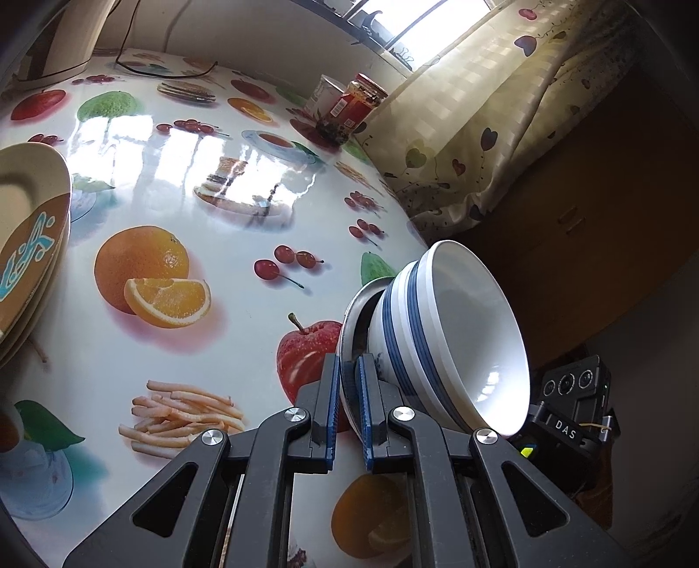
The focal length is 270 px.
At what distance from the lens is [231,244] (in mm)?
181

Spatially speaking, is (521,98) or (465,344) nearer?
(465,344)

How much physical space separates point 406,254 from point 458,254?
203 millimetres

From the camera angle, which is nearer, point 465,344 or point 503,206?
point 465,344

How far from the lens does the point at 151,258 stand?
0.436 ft

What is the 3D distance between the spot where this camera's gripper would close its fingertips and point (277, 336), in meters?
0.060

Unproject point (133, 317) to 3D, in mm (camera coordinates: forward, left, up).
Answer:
(111, 115, -13)

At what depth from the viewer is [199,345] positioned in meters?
0.131

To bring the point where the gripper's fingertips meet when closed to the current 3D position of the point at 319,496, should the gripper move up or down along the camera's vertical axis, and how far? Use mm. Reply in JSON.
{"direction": "down", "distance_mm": 85}

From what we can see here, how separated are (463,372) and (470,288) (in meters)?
0.054

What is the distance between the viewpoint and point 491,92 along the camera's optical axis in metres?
0.427

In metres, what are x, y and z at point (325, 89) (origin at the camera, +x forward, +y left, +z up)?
(0.395, 0.042, 0.381)

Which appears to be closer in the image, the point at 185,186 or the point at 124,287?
the point at 124,287

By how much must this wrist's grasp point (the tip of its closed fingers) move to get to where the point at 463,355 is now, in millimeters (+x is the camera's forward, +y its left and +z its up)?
(26, -74, -5)

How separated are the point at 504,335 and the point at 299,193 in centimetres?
23.7

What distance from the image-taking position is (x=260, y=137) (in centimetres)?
28.4

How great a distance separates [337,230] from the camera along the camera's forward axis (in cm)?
27.8

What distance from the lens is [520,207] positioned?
33.02 inches

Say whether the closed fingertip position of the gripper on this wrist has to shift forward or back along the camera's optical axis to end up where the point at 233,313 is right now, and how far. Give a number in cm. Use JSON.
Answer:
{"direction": "forward", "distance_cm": 2.6}

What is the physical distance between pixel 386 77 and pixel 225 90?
1.473ft

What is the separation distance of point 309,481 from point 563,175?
3.757 feet

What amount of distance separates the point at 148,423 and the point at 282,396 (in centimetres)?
8.1

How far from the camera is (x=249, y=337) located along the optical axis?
0.509ft

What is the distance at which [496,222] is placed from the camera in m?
0.912

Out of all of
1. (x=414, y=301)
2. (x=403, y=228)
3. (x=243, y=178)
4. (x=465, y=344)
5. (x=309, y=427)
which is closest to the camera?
(x=309, y=427)

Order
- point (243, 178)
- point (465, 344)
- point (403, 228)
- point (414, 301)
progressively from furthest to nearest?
point (403, 228) → point (243, 178) → point (465, 344) → point (414, 301)

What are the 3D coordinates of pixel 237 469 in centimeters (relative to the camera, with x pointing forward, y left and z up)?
(6.0, 3.2, -5.1)
